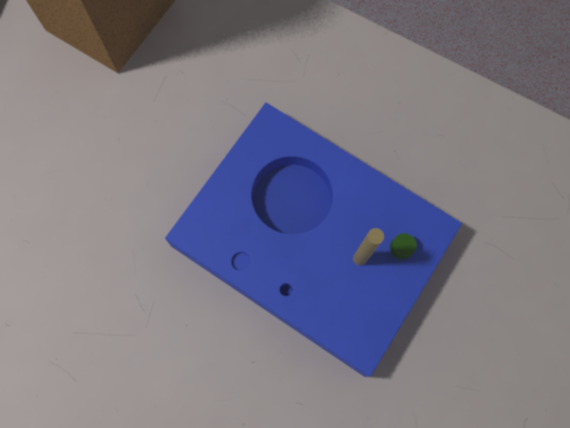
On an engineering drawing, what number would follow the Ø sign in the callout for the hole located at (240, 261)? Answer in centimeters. 1.2
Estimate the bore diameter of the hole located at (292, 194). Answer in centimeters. 5.1
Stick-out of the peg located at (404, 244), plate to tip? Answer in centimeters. 0.9
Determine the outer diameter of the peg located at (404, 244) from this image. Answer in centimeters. 1.4
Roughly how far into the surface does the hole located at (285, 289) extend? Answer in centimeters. 1.0
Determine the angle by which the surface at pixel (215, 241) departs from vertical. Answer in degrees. 90
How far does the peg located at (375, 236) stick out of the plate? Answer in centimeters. 5.8
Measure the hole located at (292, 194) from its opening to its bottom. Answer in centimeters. 1.5
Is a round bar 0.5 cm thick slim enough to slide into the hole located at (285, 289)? yes
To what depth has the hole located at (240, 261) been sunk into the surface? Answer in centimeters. 0.3
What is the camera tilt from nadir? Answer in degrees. 16
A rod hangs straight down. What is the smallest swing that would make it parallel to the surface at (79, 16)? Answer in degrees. 0
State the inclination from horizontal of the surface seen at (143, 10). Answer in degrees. 90
